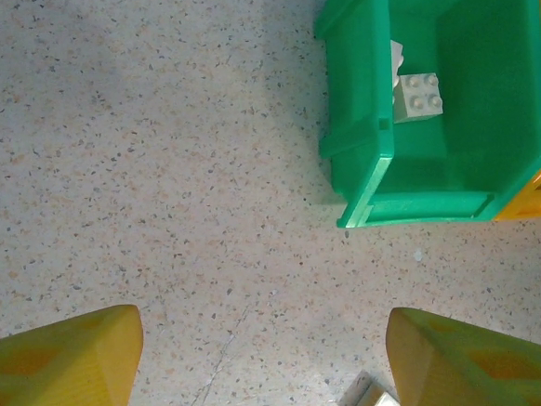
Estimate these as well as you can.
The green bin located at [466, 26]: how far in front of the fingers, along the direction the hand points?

About 232 mm along the axis.

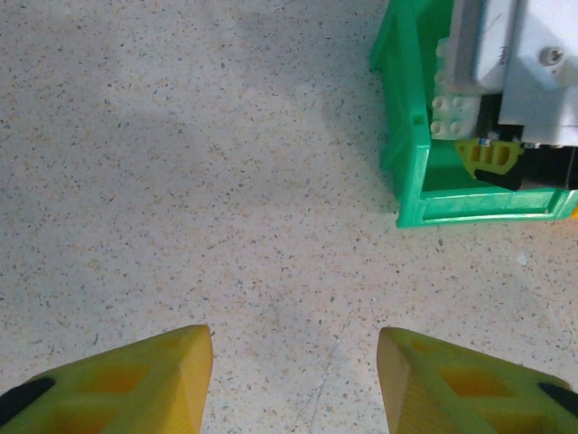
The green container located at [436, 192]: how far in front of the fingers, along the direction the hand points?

About 150 mm along the axis.

